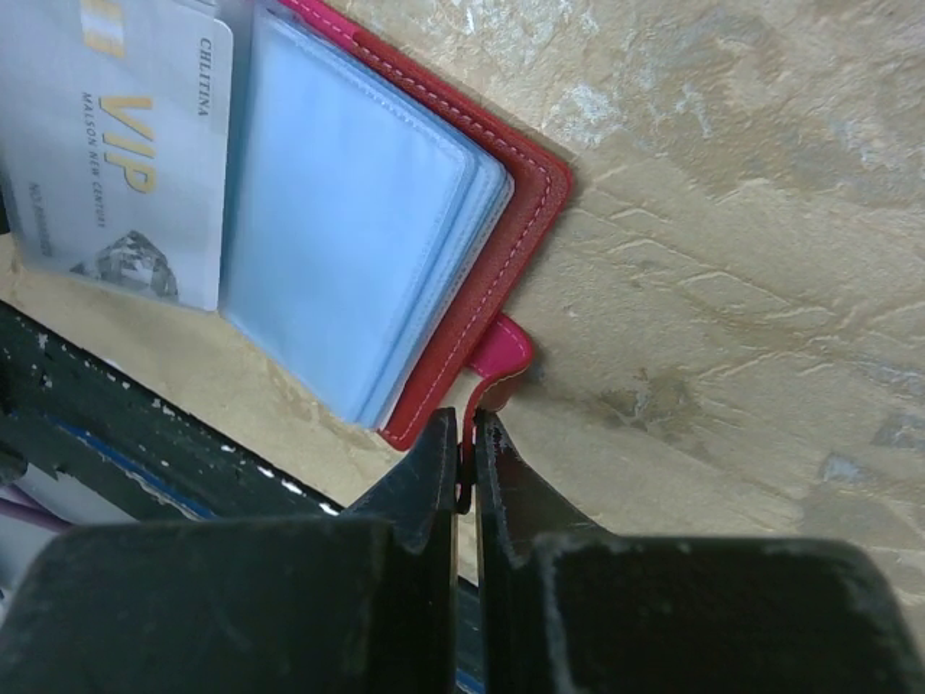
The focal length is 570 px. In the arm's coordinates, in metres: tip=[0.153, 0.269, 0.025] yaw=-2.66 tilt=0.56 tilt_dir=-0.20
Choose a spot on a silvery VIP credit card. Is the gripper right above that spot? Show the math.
Silvery VIP credit card: pixel (117, 86)
Going straight down, the gripper lands at: (494, 392)
Error right in the picture ≈ -0.084 m
Error up in the picture ≈ 0.079 m
Picture right, in the arm's axes = (cos(yaw), sin(yaw)) = (cos(-2.66), sin(-2.66)) = (-0.886, -0.463)
Picture up, in the arm's axes = (-sin(yaw), cos(yaw)) = (0.463, -0.886)
Move = error right * picture right + error up * picture up = -0.084 * (-0.886, -0.463) + 0.079 * (0.463, -0.886) = (0.111, -0.031) m
Target = tip + move = (0.153, 0.269) + (0.111, -0.031) = (0.264, 0.238) m
Distance to move = sqrt(0.111^2 + (-0.031)^2) = 0.115 m
Lined up (within 0.02 m)? 0.115 >= 0.02, so no
